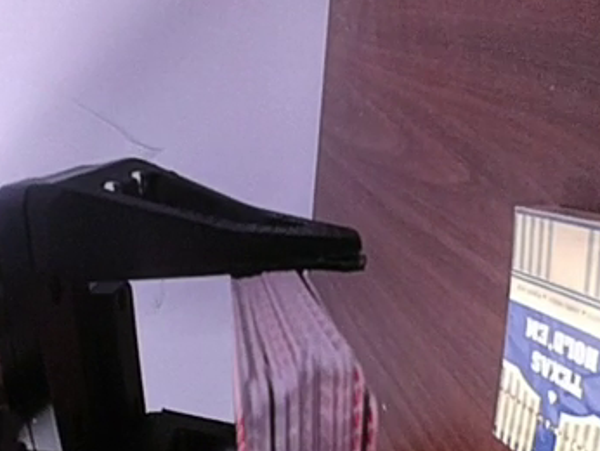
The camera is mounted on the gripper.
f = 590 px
Operator: Using depth, how far is pixel (578, 124) from pixel (35, 217), in inches? Reply in plain English.
Robot: The distance is about 7.0in.
Operator: Using depth, how far is pixel (2, 163) from pixel (417, 401), in inches? Reply in plain English.
Robot: The distance is about 16.9in.
Operator: Using depth, how far is pixel (467, 269) from pixel (285, 92), in inches? Reply in plain English.
Robot: The distance is about 12.5in.
Operator: How far away from the viewer does pixel (311, 85) sit, in inches? Reply in plain English.
Robot: 21.4in or so.
Operator: How much distance separates the camera from pixel (285, 92), in inches? Reply in plain English.
Robot: 21.4in.
Operator: What's the camera depth reading for pixel (35, 217), in inches? Reply in plain English.
Robot: Around 4.9in.
Operator: Relative to the camera, is pixel (578, 124) farther off than pixel (467, 269)? Answer yes or no.
Robot: no
Operator: What's the depth to pixel (417, 401), in inches? Reply in plain English.
Robot: That's 12.9in.
